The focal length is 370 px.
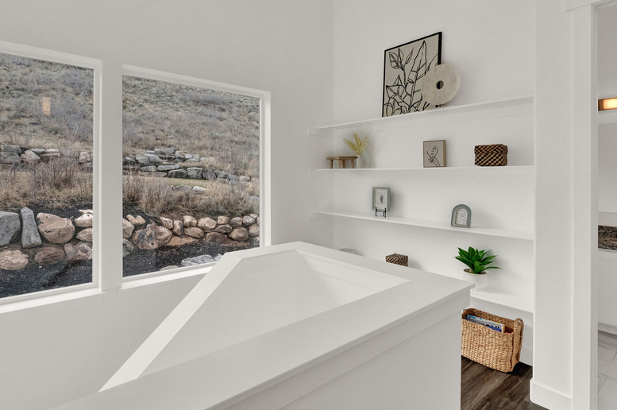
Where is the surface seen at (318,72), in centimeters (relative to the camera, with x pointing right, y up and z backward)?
(9, 127, -346)

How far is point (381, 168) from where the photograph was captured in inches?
127

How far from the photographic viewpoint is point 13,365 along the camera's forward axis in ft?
6.61

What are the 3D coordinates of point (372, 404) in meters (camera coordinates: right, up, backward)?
(0.17, -0.54, -1.05)

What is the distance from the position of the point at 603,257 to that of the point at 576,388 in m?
1.42

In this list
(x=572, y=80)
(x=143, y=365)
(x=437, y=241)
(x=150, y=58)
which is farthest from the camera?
(x=437, y=241)

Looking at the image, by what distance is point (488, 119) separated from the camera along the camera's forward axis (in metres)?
2.60

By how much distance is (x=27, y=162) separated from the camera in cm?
214

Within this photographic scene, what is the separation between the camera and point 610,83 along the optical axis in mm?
3129

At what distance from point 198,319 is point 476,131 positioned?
223 centimetres

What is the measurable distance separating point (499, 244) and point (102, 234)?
267 cm

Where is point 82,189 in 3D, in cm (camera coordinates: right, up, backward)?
(-150, 11, -233)

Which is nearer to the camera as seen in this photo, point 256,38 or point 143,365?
point 143,365

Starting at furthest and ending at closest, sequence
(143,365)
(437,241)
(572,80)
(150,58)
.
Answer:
(437,241) > (150,58) > (572,80) > (143,365)

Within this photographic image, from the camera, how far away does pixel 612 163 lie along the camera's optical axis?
10.5 feet

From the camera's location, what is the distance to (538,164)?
211cm

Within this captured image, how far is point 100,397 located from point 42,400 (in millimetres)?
2067

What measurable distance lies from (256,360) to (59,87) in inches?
91.7

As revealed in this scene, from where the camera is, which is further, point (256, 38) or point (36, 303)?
point (256, 38)

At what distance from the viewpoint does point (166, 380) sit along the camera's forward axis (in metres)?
0.71

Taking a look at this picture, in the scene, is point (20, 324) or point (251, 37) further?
point (251, 37)

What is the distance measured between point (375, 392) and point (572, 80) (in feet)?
6.10

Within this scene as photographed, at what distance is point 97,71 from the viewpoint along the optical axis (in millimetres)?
2317
